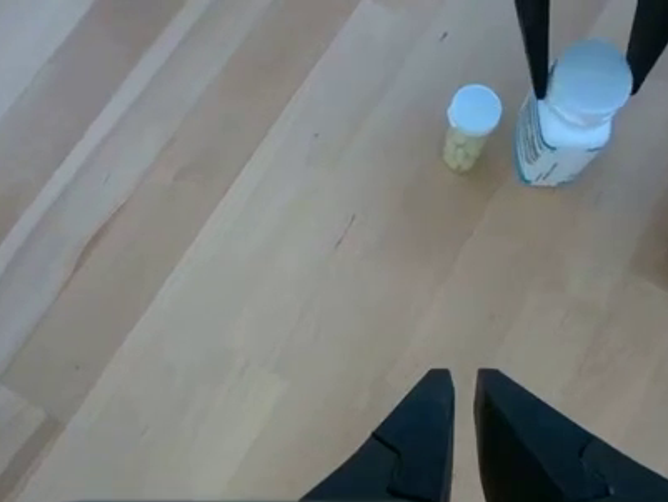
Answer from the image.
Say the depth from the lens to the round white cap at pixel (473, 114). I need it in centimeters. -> About 27.8 cm.
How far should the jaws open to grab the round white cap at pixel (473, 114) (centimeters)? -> About 2.6 cm.
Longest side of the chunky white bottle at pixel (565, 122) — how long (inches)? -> About 3.5 in.
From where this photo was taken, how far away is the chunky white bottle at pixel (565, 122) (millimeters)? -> About 275 mm.
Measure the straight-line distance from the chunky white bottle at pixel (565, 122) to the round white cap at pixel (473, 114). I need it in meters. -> About 0.047 m.
